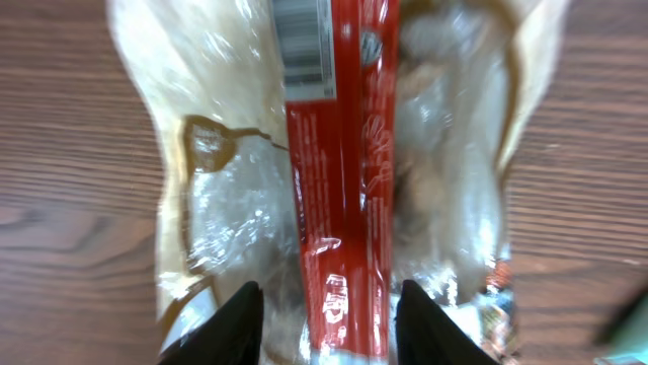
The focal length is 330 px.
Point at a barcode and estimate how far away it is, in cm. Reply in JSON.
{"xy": [309, 79], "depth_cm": 8.5}
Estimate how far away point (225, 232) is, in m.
0.122
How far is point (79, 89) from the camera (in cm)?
13.1
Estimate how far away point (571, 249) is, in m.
0.129
